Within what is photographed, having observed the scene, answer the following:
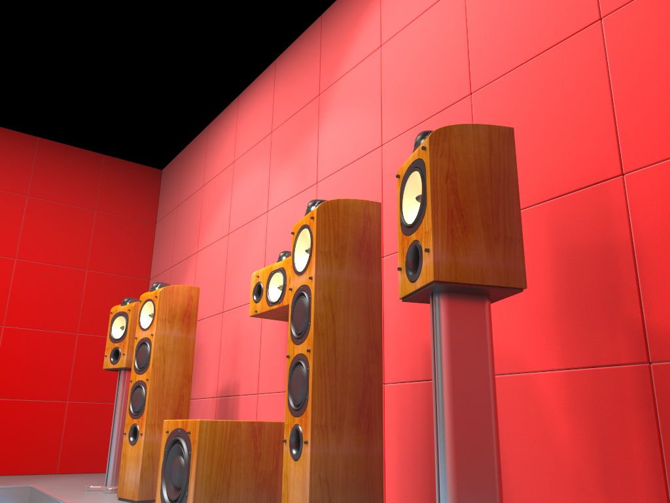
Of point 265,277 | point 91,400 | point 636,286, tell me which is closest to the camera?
point 636,286

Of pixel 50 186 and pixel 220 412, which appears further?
pixel 50 186

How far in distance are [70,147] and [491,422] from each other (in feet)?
14.5

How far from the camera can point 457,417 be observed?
1.25m

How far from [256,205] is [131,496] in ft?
5.41

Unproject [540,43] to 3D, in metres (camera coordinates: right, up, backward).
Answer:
(0.67, 0.67, -1.88)

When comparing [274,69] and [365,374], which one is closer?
[365,374]

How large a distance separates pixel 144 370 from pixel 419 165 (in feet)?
6.53

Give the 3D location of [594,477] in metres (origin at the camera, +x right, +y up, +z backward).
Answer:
(0.66, -0.57, -1.47)

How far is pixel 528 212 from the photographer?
1.79 metres

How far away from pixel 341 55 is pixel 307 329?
1712mm

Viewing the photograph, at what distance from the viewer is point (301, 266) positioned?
72.5 inches

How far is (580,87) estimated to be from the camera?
1.72 m

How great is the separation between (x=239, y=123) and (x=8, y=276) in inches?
81.3

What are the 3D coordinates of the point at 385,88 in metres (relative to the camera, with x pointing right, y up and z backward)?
(0.22, 0.71, -2.54)

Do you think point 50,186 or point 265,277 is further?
point 50,186

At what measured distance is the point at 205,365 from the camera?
141 inches

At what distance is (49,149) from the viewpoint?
181 inches

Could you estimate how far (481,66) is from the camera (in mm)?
2081

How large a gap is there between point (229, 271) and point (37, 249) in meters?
1.81

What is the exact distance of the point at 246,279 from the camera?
3.33m

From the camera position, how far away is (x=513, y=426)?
5.56ft

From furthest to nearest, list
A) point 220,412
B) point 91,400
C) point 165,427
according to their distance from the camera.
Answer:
point 91,400
point 220,412
point 165,427
